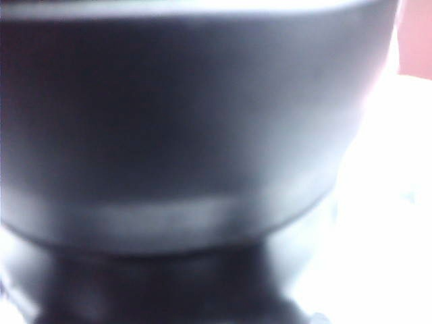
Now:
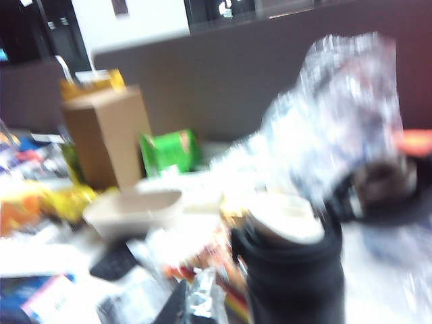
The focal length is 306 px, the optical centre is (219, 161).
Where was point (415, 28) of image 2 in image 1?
out of view
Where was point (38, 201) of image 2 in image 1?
out of view
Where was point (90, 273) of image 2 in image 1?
out of view
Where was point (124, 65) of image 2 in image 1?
out of view
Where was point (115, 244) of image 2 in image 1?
out of view
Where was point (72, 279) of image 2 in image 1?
out of view
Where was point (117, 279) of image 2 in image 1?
out of view
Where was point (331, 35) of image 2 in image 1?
out of view
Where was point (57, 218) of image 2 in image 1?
out of view
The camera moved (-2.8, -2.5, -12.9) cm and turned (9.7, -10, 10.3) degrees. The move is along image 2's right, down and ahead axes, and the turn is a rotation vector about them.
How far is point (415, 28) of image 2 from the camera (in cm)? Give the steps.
Same point in image 1: out of view, so can't triangulate
Depth ≈ 51.2 cm
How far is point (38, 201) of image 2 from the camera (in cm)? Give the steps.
Same point in image 1: out of view, so can't triangulate
Depth ≈ 66.1 cm
